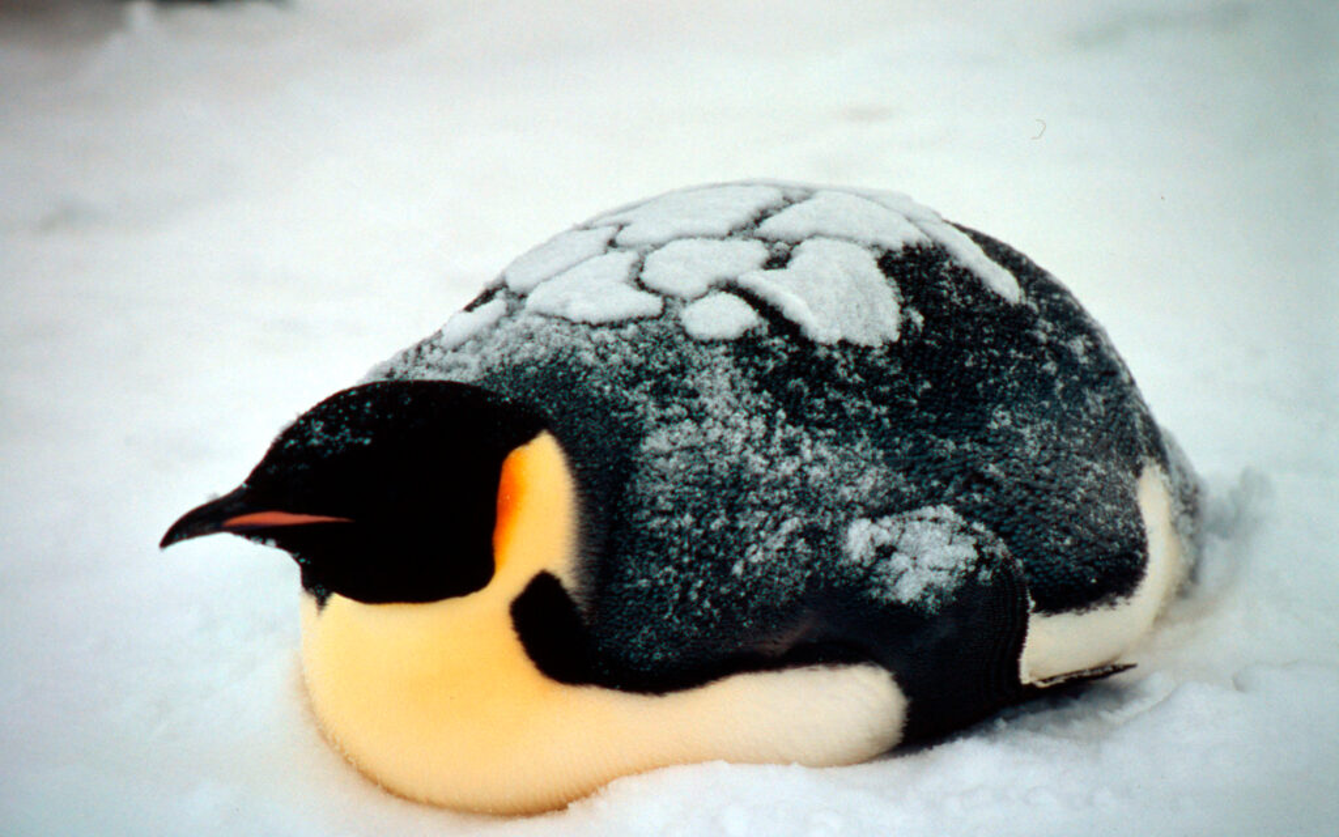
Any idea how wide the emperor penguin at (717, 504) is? I'd estimate 421 mm.
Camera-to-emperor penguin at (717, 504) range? Roughly 939 mm from the viewpoint.
